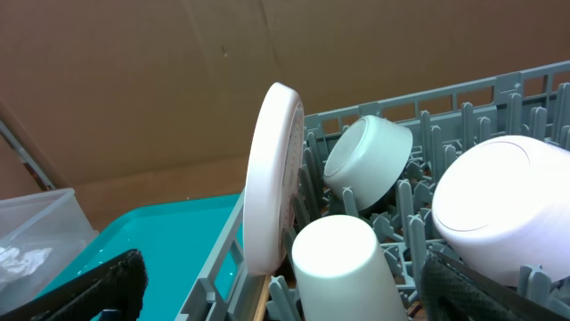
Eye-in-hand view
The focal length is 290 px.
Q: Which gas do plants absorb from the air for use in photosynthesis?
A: Plants absorb carbon dioxide for use in photosynthesis.
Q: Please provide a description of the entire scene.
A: Several white, rounded, cup-like items and an upright white disc-shaped item rest in a grey rack with many prongs. To the left are a teal surface and a translucent container holding something white, with a plain brown panel behind. Dark gripper fingers are visible along the lower edge.
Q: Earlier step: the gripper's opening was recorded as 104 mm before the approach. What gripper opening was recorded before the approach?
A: The recorded gripper opening was 104 mm.
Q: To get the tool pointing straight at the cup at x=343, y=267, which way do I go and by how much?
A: Right 3.5 cm and down 5.6 cm.
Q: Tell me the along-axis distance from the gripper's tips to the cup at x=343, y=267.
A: 5.6 cm.
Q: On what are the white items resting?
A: The white items are resting in a grey rack with upright prongs.
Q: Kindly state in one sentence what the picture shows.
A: The picture shows a close view of white dishware arranged in a grey pronged rack, with a robotic or hand-held gripper in the foreground.
